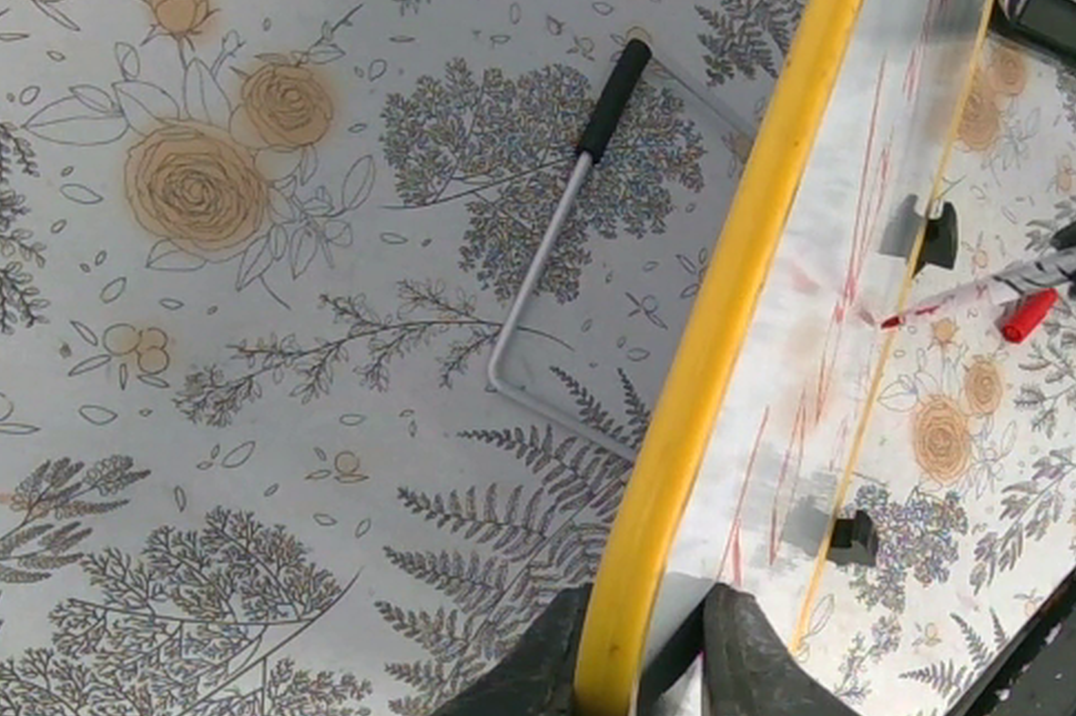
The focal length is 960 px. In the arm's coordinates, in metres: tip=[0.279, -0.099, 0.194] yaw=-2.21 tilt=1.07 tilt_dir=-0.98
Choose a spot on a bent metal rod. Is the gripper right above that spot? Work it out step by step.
Bent metal rod: at (560, 218)
Spot straight below the gripper: (364, 599)
Error right in the picture ≈ 0.064 m
Error up in the picture ≈ 0.139 m
Picture right, in the arm's axes = (cos(yaw), sin(yaw)) = (cos(-2.21), sin(-2.21)) = (-0.597, -0.803)
Picture up, in the arm's axes = (-sin(yaw), cos(yaw)) = (0.803, -0.597)
Move = error right × picture right + error up × picture up = 0.064 × (-0.597, -0.803) + 0.139 × (0.803, -0.597) = (0.073, -0.134) m
Target = tip + move = (0.279, -0.099) + (0.073, -0.134) = (0.352, -0.233) m
Distance to move = √(0.073² + (-0.134)²) = 0.153 m
Lined up (within 0.02 m)? 0.153 ≥ 0.02, so no
